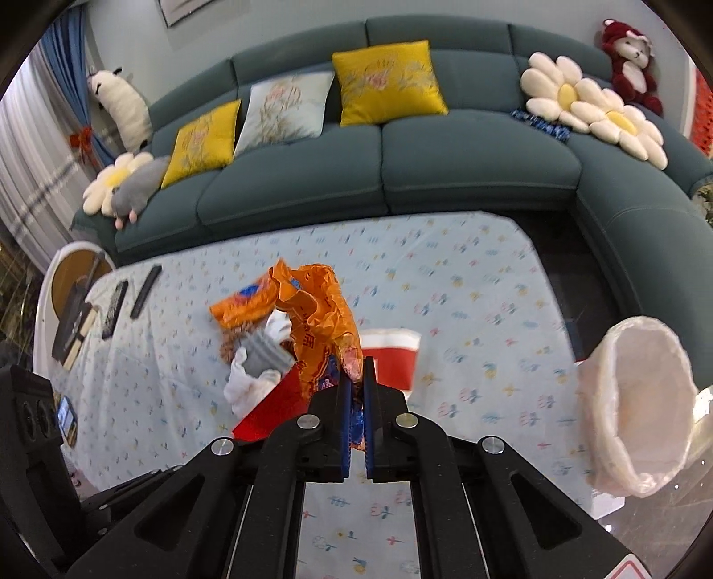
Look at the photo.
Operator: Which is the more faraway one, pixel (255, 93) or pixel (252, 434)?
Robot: Pixel (255, 93).
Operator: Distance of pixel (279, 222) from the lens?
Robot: 89.8 centimetres.
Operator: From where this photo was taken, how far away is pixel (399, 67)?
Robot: 80.5 centimetres.
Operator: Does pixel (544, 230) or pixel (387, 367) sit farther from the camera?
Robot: Pixel (544, 230).
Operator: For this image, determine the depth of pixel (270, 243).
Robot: 51.3 centimetres.
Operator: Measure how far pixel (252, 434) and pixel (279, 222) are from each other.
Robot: 85.0 centimetres.
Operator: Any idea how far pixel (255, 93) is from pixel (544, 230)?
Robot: 144.2 centimetres.
